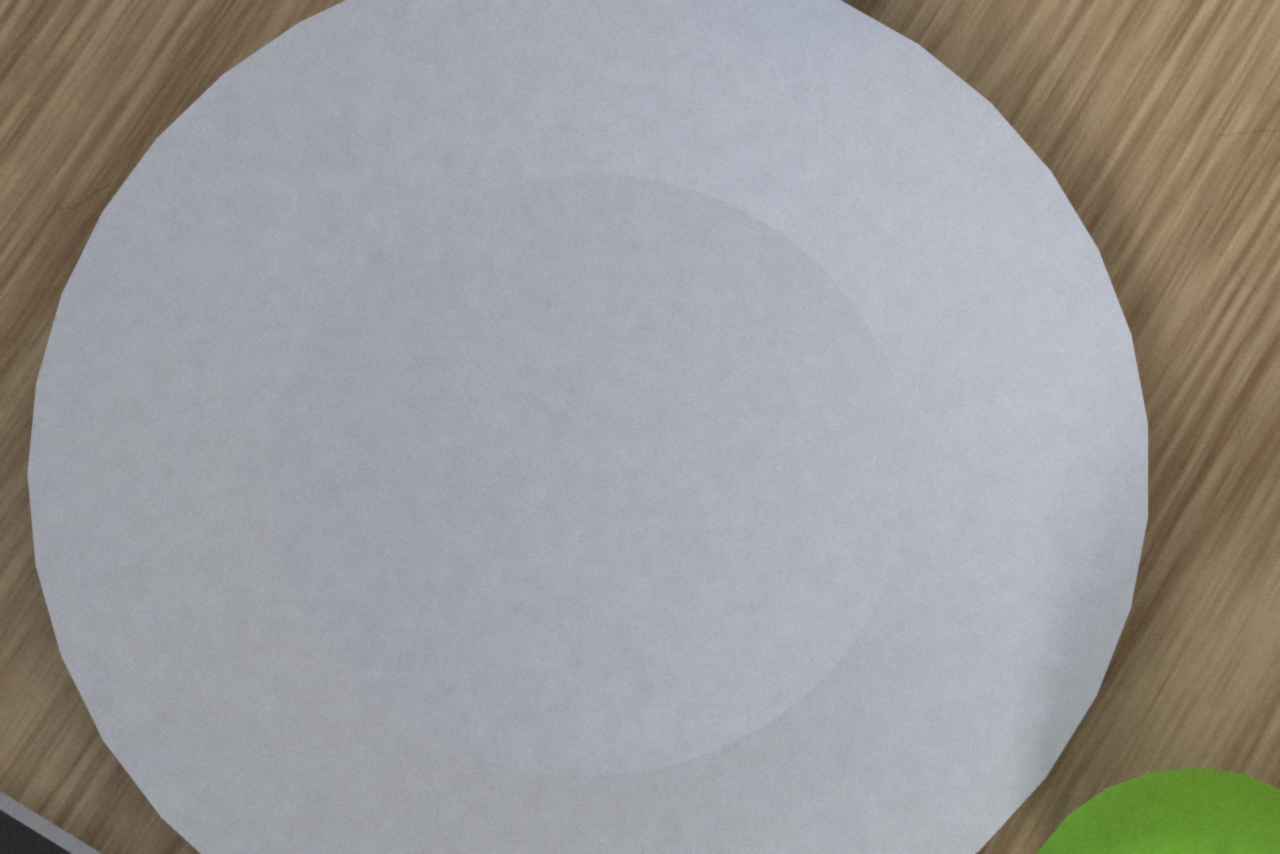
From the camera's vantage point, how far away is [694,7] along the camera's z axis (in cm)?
103.7

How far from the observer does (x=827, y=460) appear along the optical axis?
3.306ft

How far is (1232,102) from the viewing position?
104.4 cm

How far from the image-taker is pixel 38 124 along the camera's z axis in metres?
1.043

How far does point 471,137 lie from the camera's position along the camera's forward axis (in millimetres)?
1032

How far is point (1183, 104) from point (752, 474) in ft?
0.470

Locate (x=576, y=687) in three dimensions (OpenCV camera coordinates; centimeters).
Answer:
(-1.5, 6.0, 98.9)

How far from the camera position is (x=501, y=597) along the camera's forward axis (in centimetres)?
99.6

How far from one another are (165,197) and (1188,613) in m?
0.260

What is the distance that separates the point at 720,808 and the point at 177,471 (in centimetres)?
14.9

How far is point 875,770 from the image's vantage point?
974 mm

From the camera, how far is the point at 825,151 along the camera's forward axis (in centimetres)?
102.8

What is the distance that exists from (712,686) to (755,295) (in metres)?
0.098

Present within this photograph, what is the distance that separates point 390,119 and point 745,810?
19.0 centimetres

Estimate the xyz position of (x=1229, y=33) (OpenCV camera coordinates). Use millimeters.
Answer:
(144, -96, 1050)

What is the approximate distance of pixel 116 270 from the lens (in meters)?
1.013

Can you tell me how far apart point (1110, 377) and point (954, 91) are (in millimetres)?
81

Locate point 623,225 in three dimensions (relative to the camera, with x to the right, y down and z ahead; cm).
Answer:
(-0.4, -4.8, 102.9)
